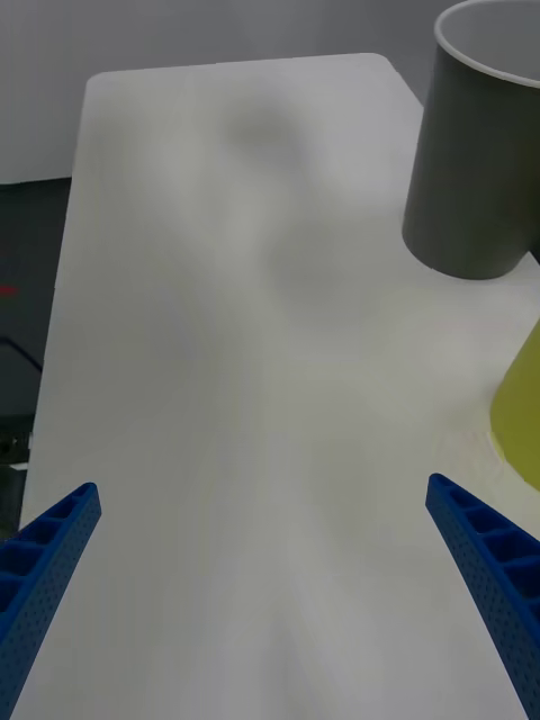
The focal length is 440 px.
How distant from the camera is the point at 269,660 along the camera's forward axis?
0.321 meters

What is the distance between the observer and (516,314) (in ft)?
1.678

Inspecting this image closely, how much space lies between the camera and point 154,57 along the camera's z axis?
63.15 inches

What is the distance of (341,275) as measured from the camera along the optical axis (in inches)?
21.69

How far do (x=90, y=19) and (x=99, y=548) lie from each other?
5.847 feet

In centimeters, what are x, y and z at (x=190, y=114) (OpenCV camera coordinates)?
(-13.2, -44.1, 77.6)

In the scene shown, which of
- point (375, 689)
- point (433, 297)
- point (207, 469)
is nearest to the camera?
point (375, 689)

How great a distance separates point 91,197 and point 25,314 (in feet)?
3.621

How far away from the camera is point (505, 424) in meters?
0.405

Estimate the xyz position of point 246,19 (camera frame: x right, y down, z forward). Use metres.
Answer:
(-0.066, -1.233, 1.565)

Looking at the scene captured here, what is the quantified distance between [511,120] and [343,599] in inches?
16.65

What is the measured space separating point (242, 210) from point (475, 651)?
1.821ft

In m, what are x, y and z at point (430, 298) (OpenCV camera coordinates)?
(0.197, -0.078, 0.527)

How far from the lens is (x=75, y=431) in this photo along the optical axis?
422 millimetres

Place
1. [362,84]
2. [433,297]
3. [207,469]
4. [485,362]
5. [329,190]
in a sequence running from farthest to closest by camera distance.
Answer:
[362,84] > [329,190] > [433,297] > [485,362] > [207,469]

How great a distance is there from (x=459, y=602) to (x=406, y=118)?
759 millimetres

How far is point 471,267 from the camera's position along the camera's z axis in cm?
52.6

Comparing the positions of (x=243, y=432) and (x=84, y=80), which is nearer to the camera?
(x=243, y=432)

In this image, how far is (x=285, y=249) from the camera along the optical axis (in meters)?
0.576

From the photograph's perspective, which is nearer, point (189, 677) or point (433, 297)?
point (189, 677)

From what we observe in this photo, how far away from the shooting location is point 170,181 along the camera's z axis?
0.658 meters

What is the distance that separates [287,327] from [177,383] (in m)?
0.138

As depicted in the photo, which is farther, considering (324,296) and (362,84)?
(362,84)
